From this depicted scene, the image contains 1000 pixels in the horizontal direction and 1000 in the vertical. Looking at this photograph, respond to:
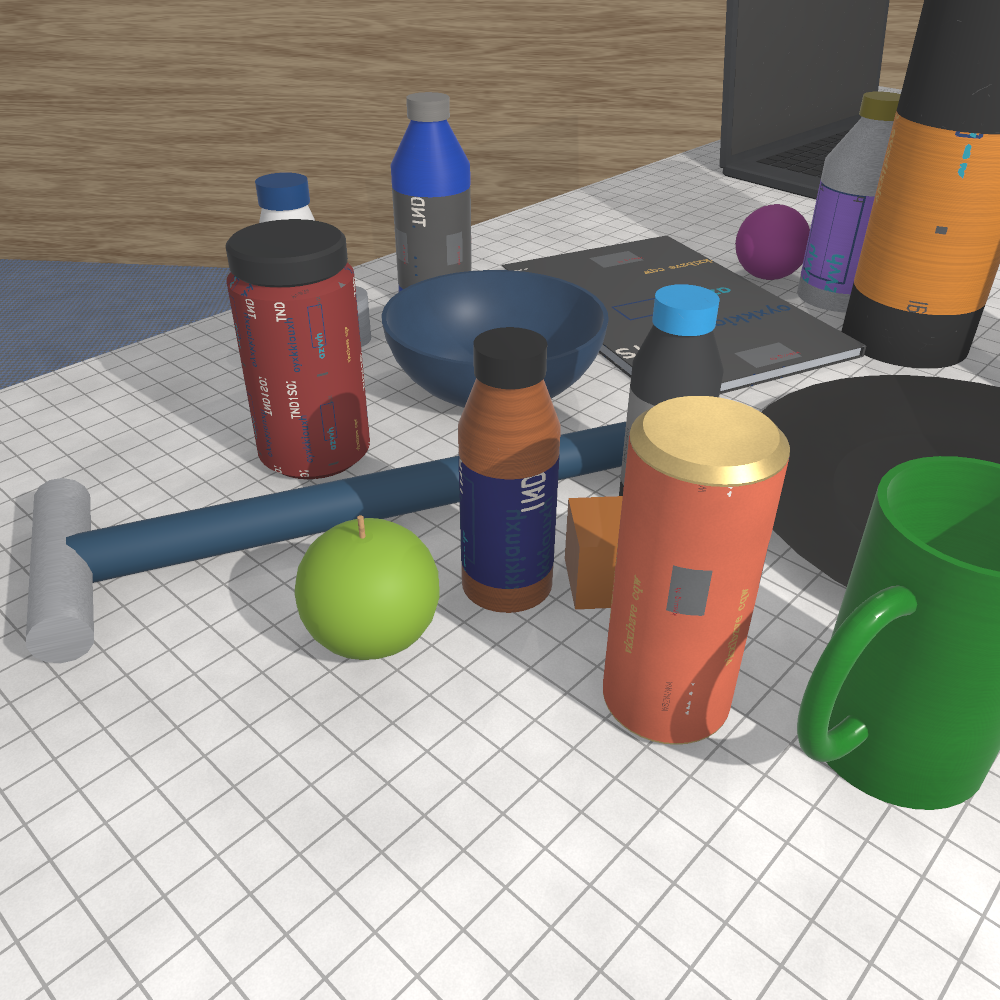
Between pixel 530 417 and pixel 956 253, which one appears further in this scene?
pixel 956 253

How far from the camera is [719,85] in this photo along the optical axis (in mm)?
2733

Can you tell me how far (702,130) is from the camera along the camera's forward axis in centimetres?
281.3

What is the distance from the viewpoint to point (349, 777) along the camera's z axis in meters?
0.346

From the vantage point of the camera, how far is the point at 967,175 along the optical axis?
546 mm

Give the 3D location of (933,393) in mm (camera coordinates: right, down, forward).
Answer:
(274, -67, 566)

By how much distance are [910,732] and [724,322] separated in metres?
0.404

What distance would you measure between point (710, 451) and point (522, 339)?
0.109 m

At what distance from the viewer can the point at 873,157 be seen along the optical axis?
0.635 metres

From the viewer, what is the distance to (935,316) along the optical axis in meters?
0.599

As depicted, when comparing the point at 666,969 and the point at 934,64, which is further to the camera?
the point at 934,64

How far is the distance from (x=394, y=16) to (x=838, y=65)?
201.6 cm

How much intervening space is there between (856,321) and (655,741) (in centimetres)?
40.7

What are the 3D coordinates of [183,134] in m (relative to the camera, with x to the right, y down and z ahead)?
(-1.044, -1.206, 2.955)

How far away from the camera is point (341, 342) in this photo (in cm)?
46.6

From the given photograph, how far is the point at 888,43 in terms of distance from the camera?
262.9 cm

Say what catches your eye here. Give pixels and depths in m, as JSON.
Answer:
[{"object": "jar", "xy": [299, 345], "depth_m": 0.454}]

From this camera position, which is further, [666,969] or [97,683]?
[97,683]
